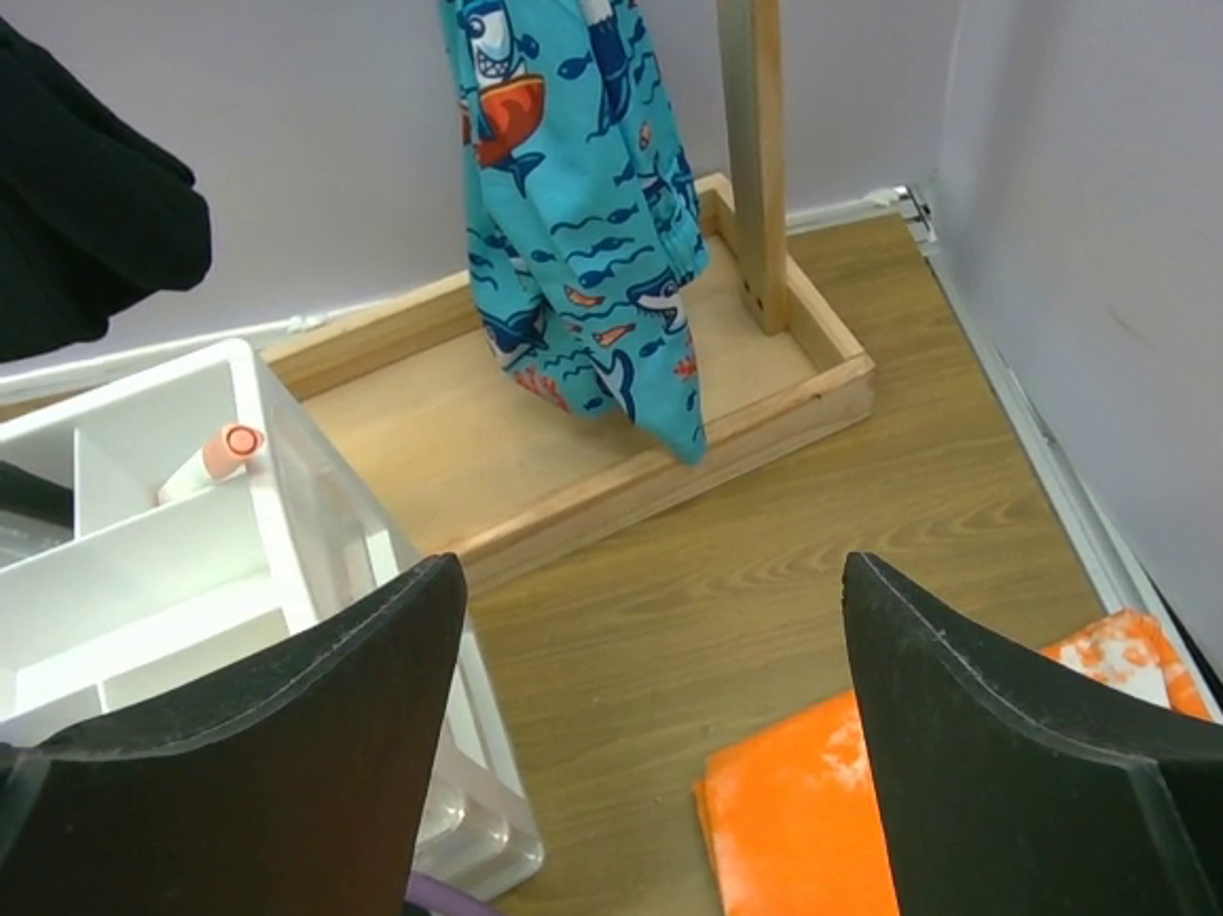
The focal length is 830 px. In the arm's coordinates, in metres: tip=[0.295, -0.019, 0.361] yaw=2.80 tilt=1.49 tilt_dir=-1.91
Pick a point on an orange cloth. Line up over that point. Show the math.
Orange cloth: at (788, 811)
Where the gripper would land: (747, 873)
Offset right in the image ≈ 0.022 m
Offset up in the image ≈ 0.028 m
Image right, in the arm's axes = (cos(yaw), sin(yaw)) = (cos(2.80), sin(2.80)) = (-0.942, 0.335)
Image up, in the arm's axes = (-sin(yaw), cos(yaw)) = (-0.335, -0.942)
Move = offset right × image right + offset up × image up = 0.022 × (-0.942, 0.335) + 0.028 × (-0.335, -0.942) = (-0.030, -0.019) m
Target = tip + move = (0.295, -0.019) + (-0.030, -0.019) = (0.265, -0.038) m
Length of the move = √((-0.030)² + (-0.019)²) = 0.036 m
Lined up to begin with (within 0.02 m)? 0.036 ≥ 0.02, so no
